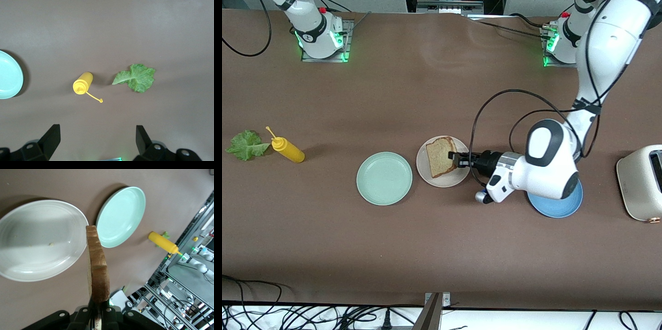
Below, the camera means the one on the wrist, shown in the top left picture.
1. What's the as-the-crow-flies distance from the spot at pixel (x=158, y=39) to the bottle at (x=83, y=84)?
Approximately 33.2 cm.
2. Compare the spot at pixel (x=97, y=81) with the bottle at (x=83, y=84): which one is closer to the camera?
The bottle at (x=83, y=84).
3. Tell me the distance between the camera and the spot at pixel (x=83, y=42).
Approximately 49.2 cm.
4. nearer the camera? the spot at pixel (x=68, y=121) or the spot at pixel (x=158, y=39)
The spot at pixel (x=158, y=39).
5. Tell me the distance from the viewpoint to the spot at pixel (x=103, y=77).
Approximately 52.9 cm.
